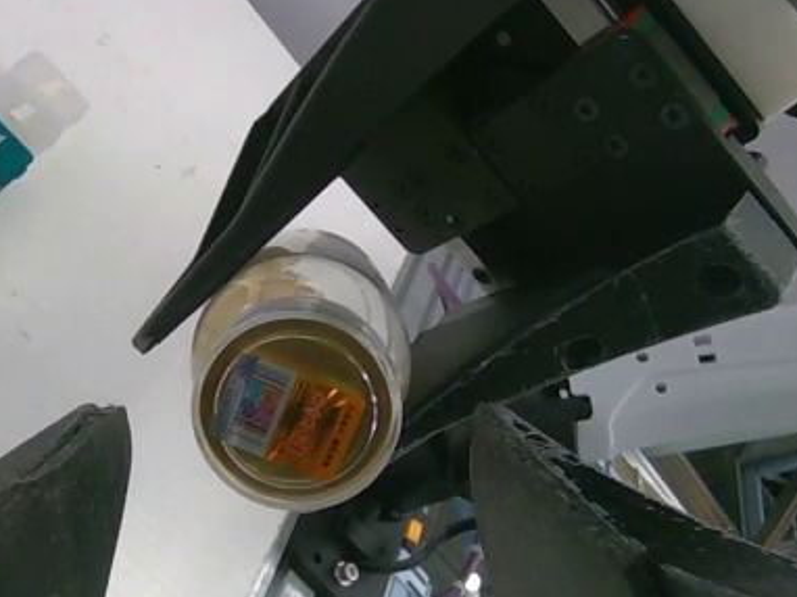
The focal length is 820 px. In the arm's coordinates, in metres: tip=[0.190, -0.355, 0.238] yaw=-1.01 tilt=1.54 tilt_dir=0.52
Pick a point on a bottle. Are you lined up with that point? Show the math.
Bottle: pixel (301, 345)
Going straight down, the gripper lands at: (266, 435)
Gap right in the image ≈ -0.002 m
Gap up in the image ≈ 0.013 m
Image right, in the arm's axes = (cos(yaw), sin(yaw)) = (cos(-1.01), sin(-1.01)) = (0.532, -0.847)
Image up, in the arm's axes = (-sin(yaw), cos(yaw)) = (0.847, 0.532)
Move = gap right × image right + gap up × image up = -0.002 × (0.532, -0.847) + 0.013 × (0.847, 0.532) = (0.010, 0.009) m
Goal = tip + move = (0.190, -0.355) + (0.010, 0.009) = (0.200, -0.346) m
Distance to move = √(0.010² + 0.009²) = 0.013 m
Lined up (within 0.02 m)? 0.013 < 0.02, so yes
